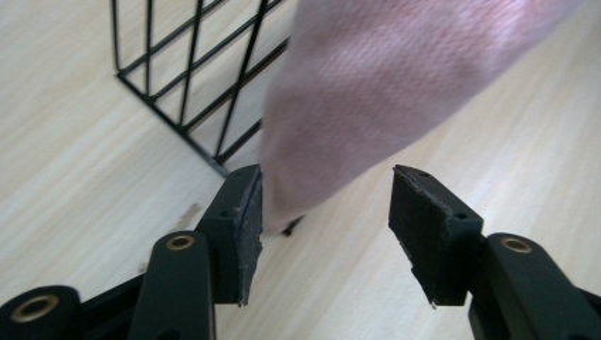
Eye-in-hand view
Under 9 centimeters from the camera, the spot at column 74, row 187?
No.
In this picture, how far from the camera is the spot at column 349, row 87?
7.2 centimeters.
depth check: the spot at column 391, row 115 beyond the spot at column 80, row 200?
No.
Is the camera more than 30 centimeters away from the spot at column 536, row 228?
No.
